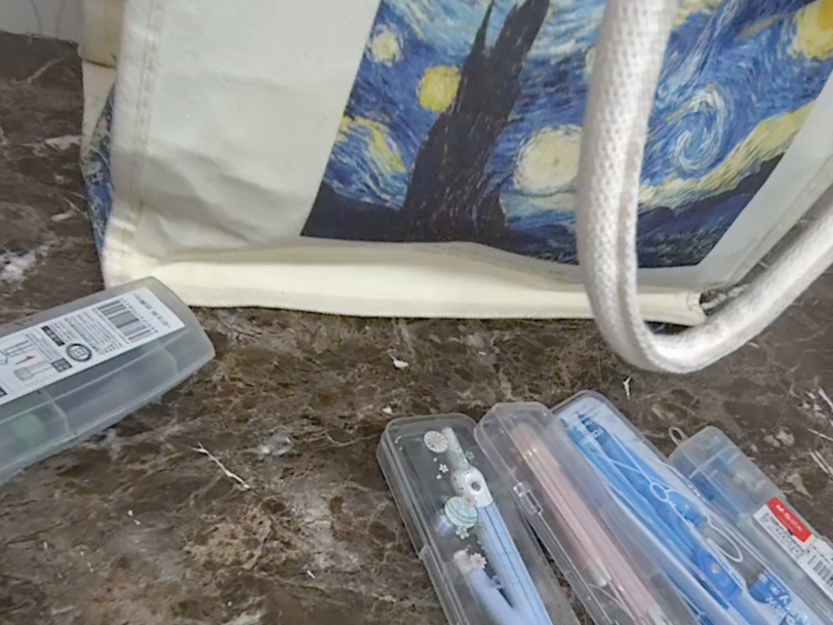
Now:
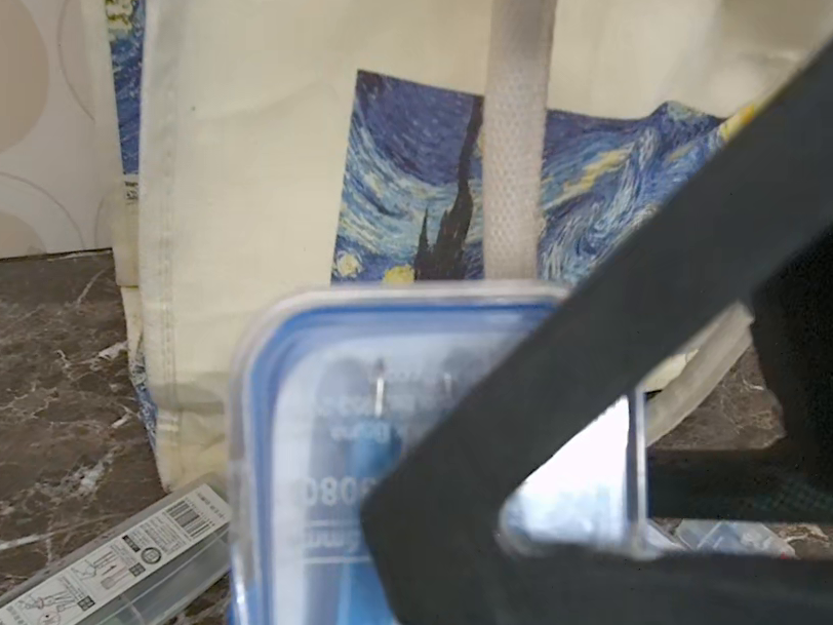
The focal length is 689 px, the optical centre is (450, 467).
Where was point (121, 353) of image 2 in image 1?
[73, 146]
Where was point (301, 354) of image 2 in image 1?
moved
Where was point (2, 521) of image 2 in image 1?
out of view
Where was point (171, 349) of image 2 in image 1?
[148, 103]
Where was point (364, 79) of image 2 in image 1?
out of view
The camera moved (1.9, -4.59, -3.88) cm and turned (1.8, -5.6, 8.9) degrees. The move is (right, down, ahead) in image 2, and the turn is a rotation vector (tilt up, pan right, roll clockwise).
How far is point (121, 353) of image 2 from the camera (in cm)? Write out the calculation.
Match in image 1: (73, 146)
Lens distortion: small, but non-square pixels can throw off triangulation
Estimated depth ≈ 38.9 cm
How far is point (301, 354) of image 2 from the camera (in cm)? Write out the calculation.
Match in image 1: it moved, so can't triangulate
Estimated depth ≈ 7.9 cm
